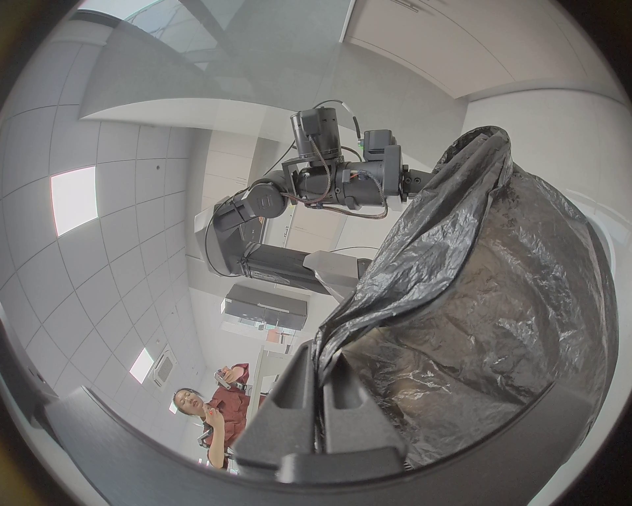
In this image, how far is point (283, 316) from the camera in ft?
10.628

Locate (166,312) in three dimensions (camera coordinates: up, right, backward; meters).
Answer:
(-1.148, -2.875, -2.525)

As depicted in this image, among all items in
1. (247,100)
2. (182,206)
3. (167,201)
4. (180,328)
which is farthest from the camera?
(180,328)

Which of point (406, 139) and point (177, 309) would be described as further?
point (177, 309)

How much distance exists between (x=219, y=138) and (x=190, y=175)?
0.924 meters

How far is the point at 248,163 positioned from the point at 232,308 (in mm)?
2599

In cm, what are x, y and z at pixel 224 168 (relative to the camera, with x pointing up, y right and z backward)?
(121.1, -130.1, -213.9)

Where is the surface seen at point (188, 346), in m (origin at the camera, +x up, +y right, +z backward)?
(-2.415, -3.273, -3.411)

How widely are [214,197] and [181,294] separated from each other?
2.269m

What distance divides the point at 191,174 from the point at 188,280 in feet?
7.247

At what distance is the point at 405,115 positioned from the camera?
2.076 ft

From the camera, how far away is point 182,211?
2.545 metres

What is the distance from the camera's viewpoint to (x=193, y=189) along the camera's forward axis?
2.466 metres

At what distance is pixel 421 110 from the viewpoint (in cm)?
61.5

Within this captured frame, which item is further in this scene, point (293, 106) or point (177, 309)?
point (177, 309)

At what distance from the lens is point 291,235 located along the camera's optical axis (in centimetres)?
249.8

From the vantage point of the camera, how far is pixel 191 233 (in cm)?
277.1

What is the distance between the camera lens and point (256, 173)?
2.402 m

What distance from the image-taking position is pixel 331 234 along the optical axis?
250.5 centimetres

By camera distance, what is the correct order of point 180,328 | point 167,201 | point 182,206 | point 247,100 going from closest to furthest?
point 247,100 < point 167,201 < point 182,206 < point 180,328

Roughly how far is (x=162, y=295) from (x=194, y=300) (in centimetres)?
109.5

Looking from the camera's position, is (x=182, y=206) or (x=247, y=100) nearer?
(x=247, y=100)

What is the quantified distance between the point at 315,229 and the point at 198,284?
9.368 feet
